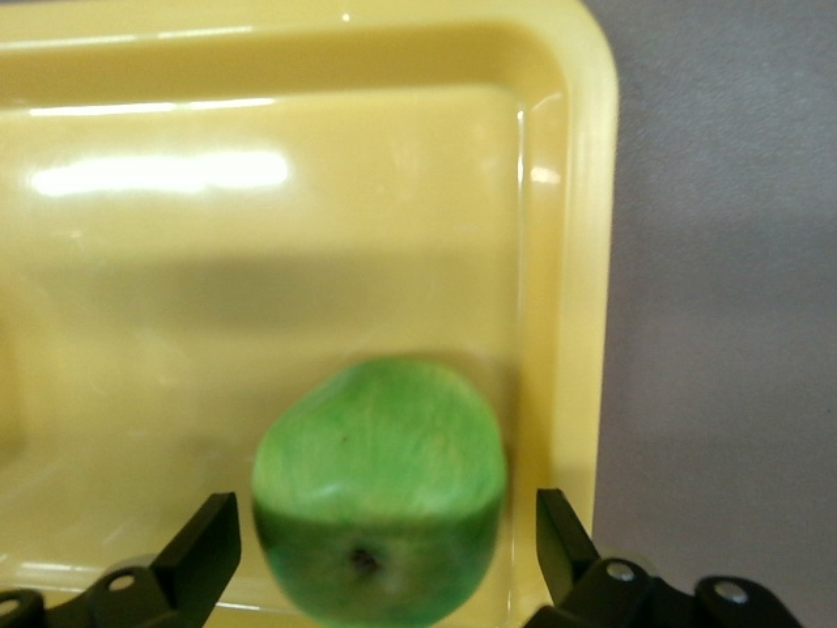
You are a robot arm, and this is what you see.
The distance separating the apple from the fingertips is 0.036 m.
